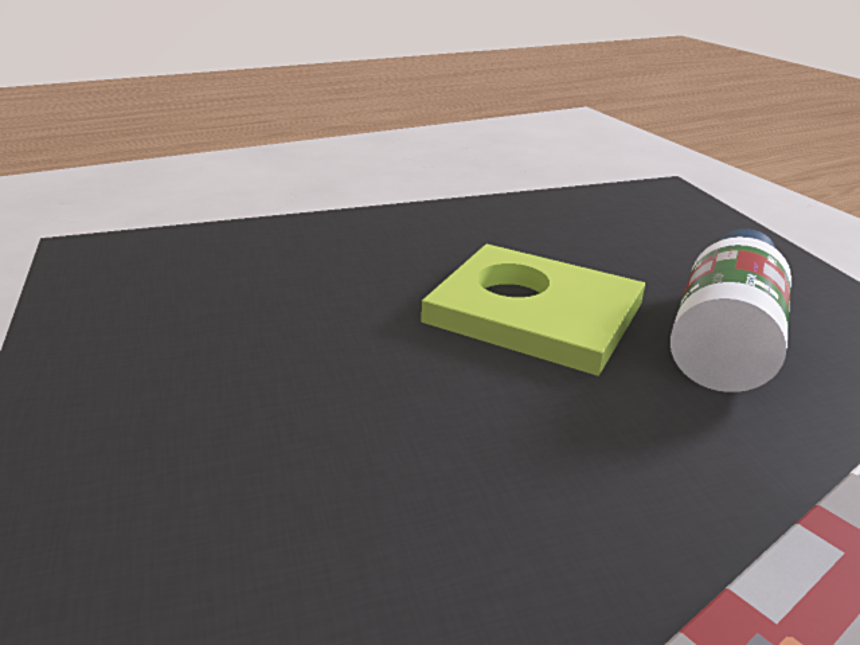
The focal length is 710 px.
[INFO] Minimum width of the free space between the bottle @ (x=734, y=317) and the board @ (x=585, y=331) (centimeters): 2.1
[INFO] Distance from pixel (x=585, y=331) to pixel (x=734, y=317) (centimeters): 6.2
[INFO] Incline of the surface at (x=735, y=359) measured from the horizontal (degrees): 90
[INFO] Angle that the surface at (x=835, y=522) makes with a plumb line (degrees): 90
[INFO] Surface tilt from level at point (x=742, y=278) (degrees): 2
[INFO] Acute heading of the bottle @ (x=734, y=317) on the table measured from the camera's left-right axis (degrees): 65
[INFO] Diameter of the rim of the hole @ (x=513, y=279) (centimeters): 3.6
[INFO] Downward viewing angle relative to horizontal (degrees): 32
